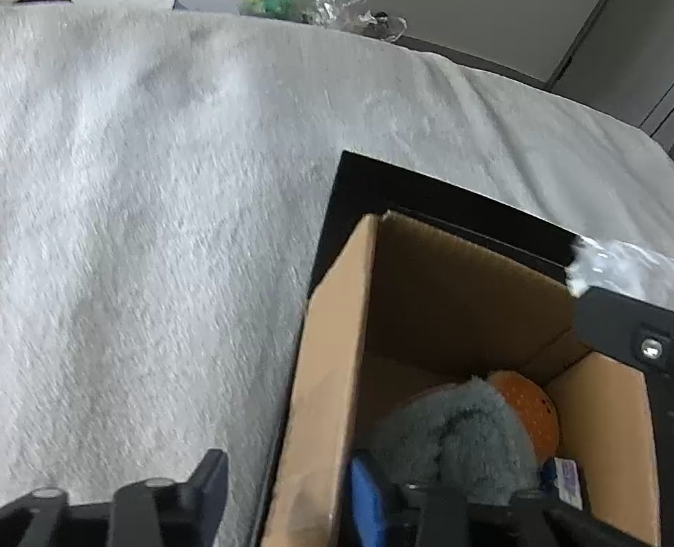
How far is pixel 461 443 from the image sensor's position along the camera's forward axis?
196mm

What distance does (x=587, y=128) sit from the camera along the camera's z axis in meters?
0.575

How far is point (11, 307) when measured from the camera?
243 mm

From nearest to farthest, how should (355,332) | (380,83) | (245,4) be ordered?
(355,332) < (380,83) < (245,4)

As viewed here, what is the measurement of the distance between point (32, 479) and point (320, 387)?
0.143m

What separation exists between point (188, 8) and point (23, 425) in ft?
4.817

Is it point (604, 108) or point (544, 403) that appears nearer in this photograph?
point (544, 403)

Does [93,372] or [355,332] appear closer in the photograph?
[355,332]

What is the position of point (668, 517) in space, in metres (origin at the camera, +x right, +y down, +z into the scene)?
(0.248, 0.165, 0.282)

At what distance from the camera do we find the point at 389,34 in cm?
132.2

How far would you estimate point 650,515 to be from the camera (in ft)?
0.564

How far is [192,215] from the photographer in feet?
1.054

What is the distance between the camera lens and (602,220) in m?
0.467

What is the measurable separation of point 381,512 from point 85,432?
18.0 cm

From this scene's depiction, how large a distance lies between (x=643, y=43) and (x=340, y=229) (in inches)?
56.12

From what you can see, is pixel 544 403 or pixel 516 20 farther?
pixel 516 20

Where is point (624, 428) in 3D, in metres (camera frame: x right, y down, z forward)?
(0.142, 0.070, 0.213)

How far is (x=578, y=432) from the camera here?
0.805 ft

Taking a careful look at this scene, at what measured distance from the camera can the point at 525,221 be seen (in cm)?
36.9

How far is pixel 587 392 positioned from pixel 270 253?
0.672ft

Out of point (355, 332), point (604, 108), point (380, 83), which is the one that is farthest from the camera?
point (604, 108)

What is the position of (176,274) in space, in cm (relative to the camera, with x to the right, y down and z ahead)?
(-9.3, -0.1, 28.8)

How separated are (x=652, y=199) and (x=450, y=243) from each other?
45.8 cm
